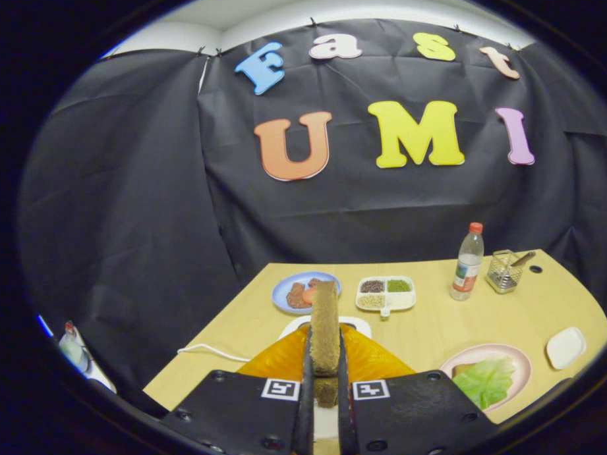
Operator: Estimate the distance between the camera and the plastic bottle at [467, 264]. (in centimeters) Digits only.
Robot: 38.3
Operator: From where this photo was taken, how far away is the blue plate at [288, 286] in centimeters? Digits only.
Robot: 63.9
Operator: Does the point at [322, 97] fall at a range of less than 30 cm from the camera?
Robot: no
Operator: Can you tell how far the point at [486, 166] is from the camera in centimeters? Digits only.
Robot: 57.6
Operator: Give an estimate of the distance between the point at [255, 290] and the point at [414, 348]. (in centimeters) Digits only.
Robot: 50.7
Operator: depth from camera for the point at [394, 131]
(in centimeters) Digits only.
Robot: 67.2
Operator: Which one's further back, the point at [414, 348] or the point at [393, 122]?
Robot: point at [393, 122]
